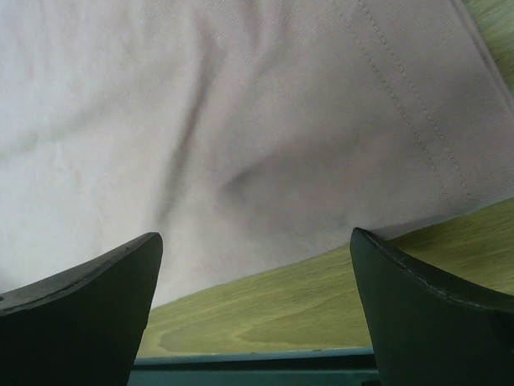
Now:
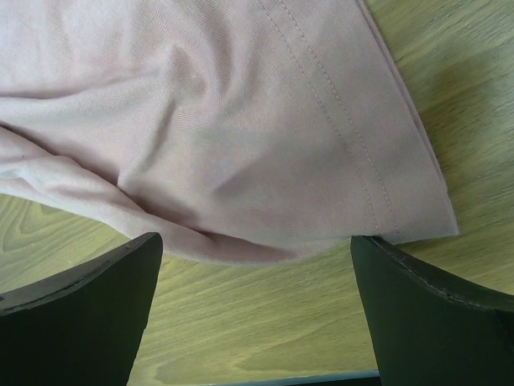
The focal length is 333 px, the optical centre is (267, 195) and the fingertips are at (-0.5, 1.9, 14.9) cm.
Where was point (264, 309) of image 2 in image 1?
[267, 280]
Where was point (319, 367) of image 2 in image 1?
[322, 342]
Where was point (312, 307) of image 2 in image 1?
[317, 279]
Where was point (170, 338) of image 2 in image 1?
[174, 307]
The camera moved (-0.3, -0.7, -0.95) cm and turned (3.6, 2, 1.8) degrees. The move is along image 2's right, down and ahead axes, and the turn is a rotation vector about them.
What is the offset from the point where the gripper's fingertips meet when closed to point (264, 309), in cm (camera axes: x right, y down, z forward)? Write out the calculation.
In image 1: (267, 280)
Lens distortion: small
With the camera's turn undone = (267, 280) rotated by (-3.6, -2, -1.8) degrees = (258, 303)
Parallax in x = 258 - 264 = -6 px, too small to triangulate
Depth by eye ≈ 19.9 cm
Right of the camera = (x - centre x) × depth / focal length = (264 - 267) × 19.9 / 333 = -0.2 cm
Down from the camera = (y - centre y) × depth / focal length = (309 - 195) × 19.9 / 333 = 6.8 cm
Offset = (right, down, depth) - fingertips = (-0.2, 6.8, 19.9) - (-0.5, 1.9, 14.9) = (0.3, 4.9, 5.0) cm
Is that point where the fingertips would close? no
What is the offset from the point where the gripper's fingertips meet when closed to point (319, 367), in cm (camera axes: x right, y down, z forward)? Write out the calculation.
In image 1: (322, 342)
Lens distortion: small
With the camera's turn undone = (322, 342) rotated by (-3.6, -2, -1.8) degrees = (317, 365)
Parallax in x = 317 - 319 = -2 px, too small to triangulate
Depth by eye ≈ 20.8 cm
Right of the camera = (x - centre x) × depth / focal length = (319 - 267) × 20.8 / 333 = 3.2 cm
Down from the camera = (y - centre y) × depth / focal length = (367 - 195) × 20.8 / 333 = 10.7 cm
Offset = (right, down, depth) - fingertips = (3.2, 10.7, 20.8) - (-0.5, 1.9, 14.9) = (3.7, 8.8, 5.9) cm
Is that point where the fingertips would close? no
